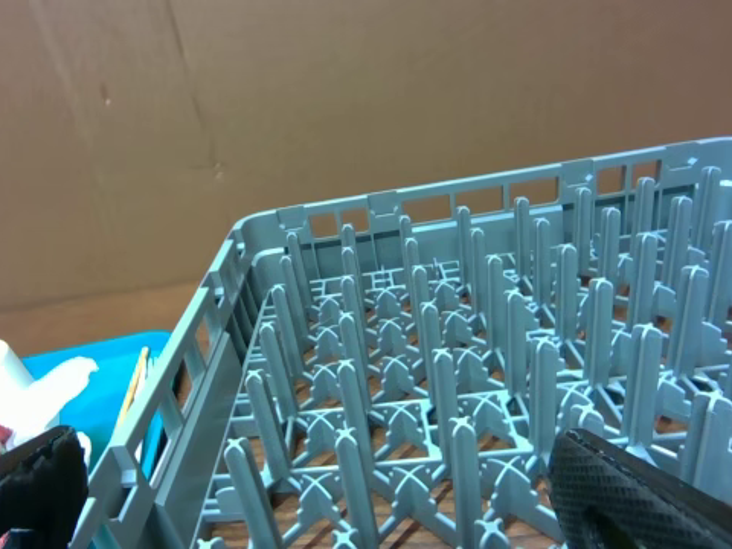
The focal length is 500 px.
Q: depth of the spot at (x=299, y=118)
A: approx. 56.0 centimeters
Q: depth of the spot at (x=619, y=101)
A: approx. 58.1 centimeters
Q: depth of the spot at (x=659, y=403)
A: approx. 31.8 centimeters
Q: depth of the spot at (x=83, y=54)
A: approx. 51.0 centimeters
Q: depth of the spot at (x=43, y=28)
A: approx. 49.6 centimeters
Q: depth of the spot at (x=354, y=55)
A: approx. 53.7 centimeters
